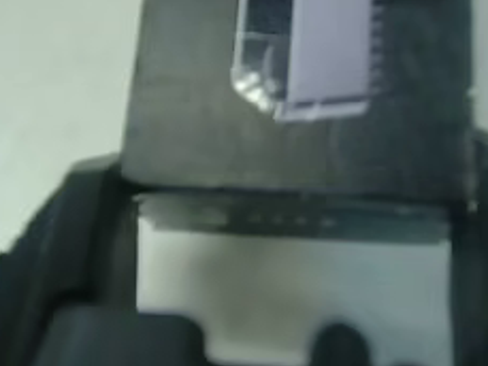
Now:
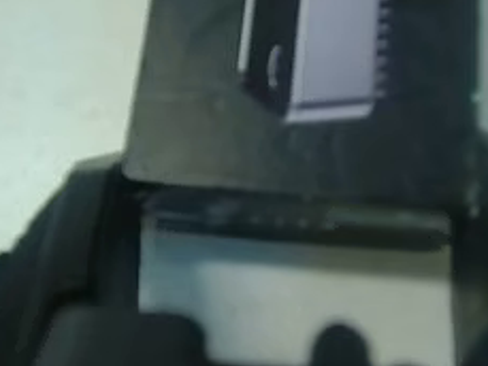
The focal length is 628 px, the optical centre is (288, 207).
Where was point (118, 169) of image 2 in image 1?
on the gripper
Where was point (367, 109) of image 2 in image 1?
moved
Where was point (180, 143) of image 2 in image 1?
moved
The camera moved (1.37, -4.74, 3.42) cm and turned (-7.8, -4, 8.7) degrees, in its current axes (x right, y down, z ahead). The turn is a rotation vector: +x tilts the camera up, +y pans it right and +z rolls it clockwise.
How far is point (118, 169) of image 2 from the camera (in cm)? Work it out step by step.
In image 1: it moves with the camera, so can't triangulate
Depth ~ 9.9 cm
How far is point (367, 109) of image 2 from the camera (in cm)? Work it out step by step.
In image 1: it moved, so can't triangulate
Depth ~ 9.8 cm
